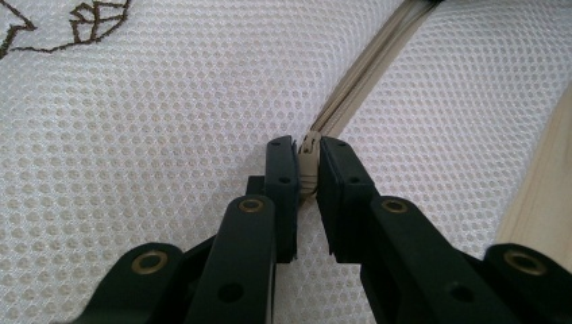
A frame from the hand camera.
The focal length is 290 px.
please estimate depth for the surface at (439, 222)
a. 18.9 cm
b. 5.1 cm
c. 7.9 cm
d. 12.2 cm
d
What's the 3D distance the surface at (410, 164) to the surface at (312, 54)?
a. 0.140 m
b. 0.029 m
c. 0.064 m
c
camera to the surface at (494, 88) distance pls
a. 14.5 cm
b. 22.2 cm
a
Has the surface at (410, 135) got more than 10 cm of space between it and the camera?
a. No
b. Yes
b
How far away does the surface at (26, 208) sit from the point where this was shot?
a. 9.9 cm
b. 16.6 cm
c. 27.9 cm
a
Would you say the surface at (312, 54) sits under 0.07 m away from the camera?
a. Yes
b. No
b
